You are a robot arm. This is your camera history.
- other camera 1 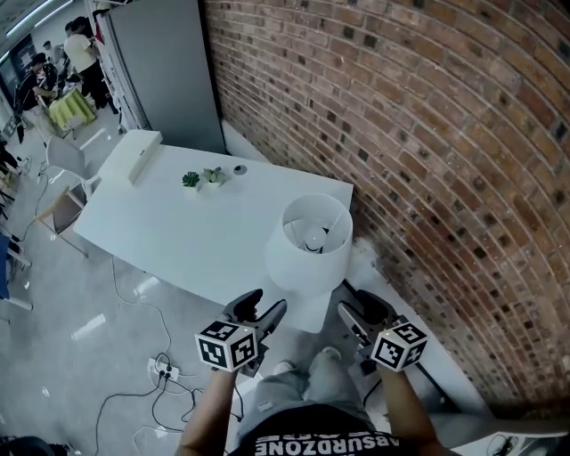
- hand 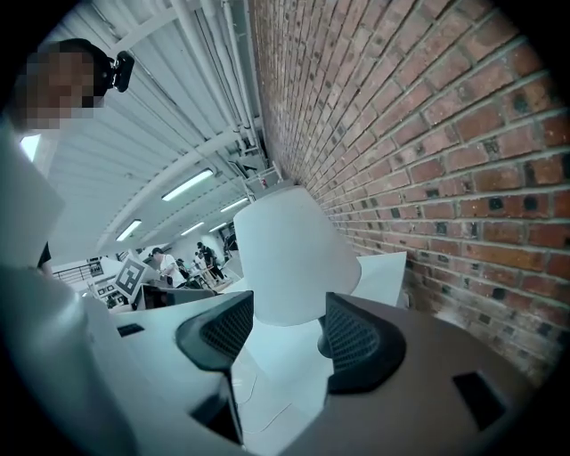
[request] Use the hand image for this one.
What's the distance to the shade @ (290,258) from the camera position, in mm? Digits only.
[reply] 167
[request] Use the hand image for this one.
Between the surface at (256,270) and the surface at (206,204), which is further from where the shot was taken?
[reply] surface at (206,204)
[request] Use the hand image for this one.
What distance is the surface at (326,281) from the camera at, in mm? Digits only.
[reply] 162
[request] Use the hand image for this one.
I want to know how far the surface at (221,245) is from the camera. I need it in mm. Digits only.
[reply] 4228
